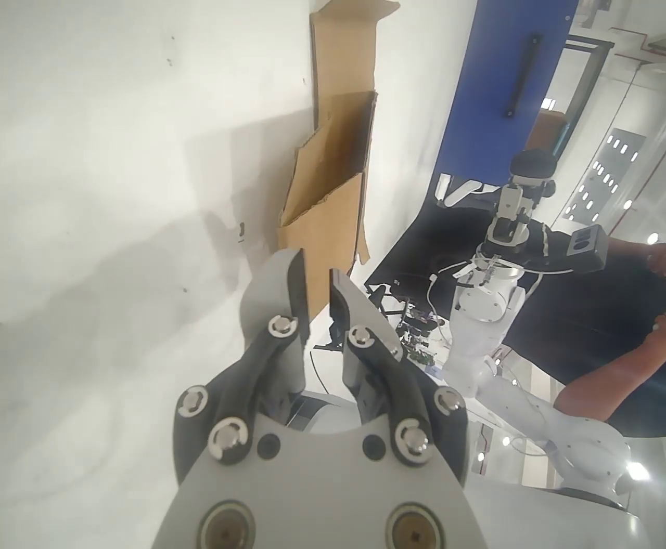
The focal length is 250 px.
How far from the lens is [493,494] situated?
368mm

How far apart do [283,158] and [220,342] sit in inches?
4.77

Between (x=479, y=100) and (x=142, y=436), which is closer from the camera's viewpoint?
(x=142, y=436)

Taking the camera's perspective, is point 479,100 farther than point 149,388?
Yes

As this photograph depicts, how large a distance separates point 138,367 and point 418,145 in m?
0.424

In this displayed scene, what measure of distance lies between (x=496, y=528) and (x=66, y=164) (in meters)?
0.567

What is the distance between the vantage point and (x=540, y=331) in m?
0.613

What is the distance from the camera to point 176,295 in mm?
119

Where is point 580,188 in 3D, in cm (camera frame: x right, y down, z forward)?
(579.1, -193.0, 518.8)

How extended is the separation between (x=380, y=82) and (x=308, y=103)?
105mm

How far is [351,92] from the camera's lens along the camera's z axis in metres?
0.171

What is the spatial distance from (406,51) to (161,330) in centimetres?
30.2

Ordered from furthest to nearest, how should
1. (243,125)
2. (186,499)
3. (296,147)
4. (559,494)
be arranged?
(559,494), (296,147), (243,125), (186,499)

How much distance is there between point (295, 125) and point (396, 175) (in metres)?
0.234

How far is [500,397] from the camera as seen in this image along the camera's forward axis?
550 mm

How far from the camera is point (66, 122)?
6.4cm

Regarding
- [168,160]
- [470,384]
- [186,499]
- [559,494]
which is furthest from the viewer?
[470,384]

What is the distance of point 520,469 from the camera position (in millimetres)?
3382

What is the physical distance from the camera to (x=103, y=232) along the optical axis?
84 millimetres

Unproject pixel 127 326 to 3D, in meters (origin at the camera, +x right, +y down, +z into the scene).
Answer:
(-0.084, 0.022, 0.103)

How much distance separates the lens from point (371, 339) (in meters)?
0.091

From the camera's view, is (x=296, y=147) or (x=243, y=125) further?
(x=296, y=147)

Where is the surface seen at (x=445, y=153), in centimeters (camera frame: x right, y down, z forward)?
(26.4, -26.1, 52.8)
